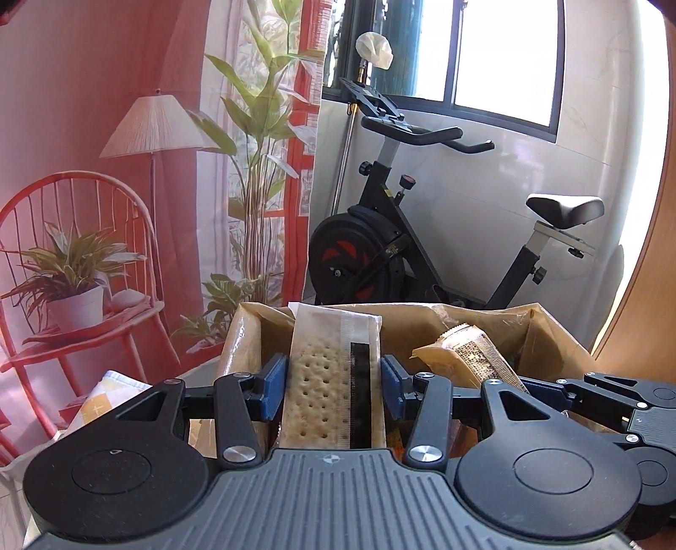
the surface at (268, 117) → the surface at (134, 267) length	47.8 cm
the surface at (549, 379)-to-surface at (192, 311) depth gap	51.3 cm
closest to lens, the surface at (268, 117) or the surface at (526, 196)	the surface at (268, 117)
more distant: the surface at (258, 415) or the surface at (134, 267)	the surface at (134, 267)
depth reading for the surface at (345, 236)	118.6 cm
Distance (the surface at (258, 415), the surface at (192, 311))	74.1 cm
